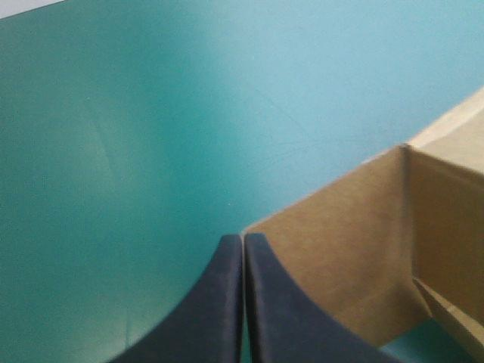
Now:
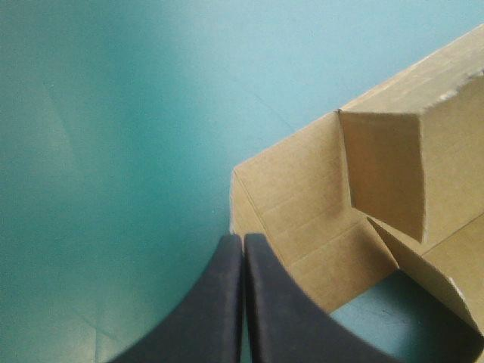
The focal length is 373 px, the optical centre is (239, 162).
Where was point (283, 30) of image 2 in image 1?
[295, 33]
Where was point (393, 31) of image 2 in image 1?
[402, 27]
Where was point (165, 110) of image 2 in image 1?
[188, 111]
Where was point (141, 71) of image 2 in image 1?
[166, 77]
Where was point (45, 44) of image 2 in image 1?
[85, 58]
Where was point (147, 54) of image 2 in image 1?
[171, 61]
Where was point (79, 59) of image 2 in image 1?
[113, 69]
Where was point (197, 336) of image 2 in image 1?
on the gripper
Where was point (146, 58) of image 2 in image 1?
[170, 65]
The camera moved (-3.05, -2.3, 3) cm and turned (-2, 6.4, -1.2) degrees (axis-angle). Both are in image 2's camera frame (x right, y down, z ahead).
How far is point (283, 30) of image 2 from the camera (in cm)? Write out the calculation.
In image 1: (295, 33)
Lens distortion: small
Corrected for the turn = (295, 33) rotated by (2, -6.4, 1.2) degrees = (256, 21)
Disparity in x = 256 − 283 = -27 px
Pixels from centre = 256 − 239 = 17 px
Depth = (focal length × move right − pixels from centre × move ahead) / disparity = (373 × (-3.05) − 17 × 3) / (-27) = (-1137.65 − 51) / (-27) = -1188.65 / (-27) = 44.0 cm
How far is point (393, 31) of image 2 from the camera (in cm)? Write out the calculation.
In image 1: (402, 27)
Lens distortion: small
Corrected for the turn = (402, 27) rotated by (2, -6.4, 1.2) degrees = (359, 21)
Disparity in x = 359 − 393 = -34 px
Pixels from centre = 359 − 239 = 120 px
Depth = (focal length × move right − pixels from centre × move ahead) / disparity = (373 × (-3.05) − 120 × 3) / (-34) = (-1137.65 − 360) / (-34) = -1497.65 / (-34) = 44.0 cm
